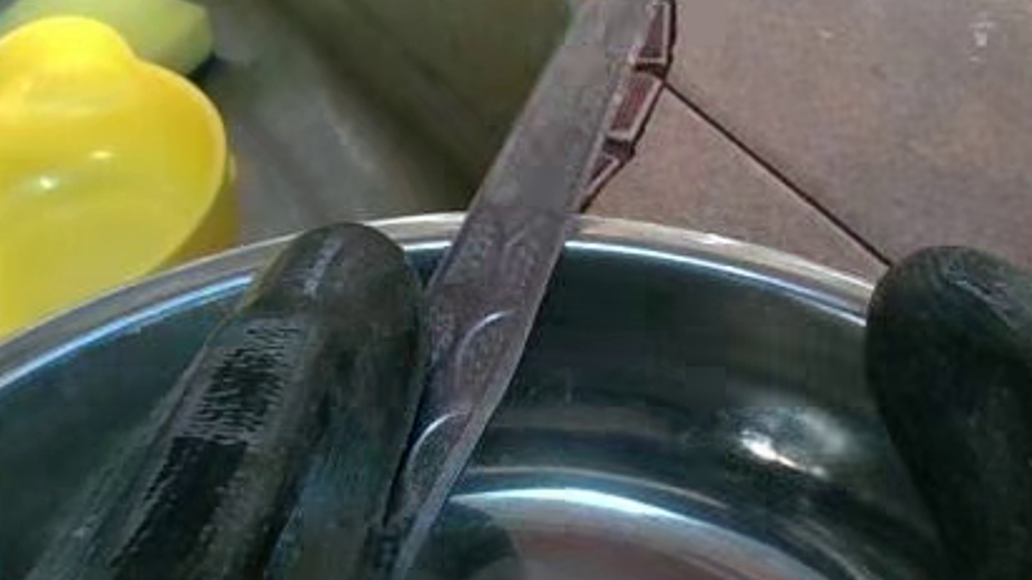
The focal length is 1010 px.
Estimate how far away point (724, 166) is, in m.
0.164
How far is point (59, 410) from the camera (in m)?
0.106
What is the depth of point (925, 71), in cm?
18.0
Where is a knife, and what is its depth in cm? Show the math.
Pixel: (553, 144)
Edge pixels: (464, 221), (555, 257)
Apparent size = √((555 − 464)² + (257 − 221)²) = 98 px
Physical size ≈ 1.1 cm
Distance from the camera = focal length × physical size / apparent size = 1010 × 1.1 / 98 = 11.3 cm
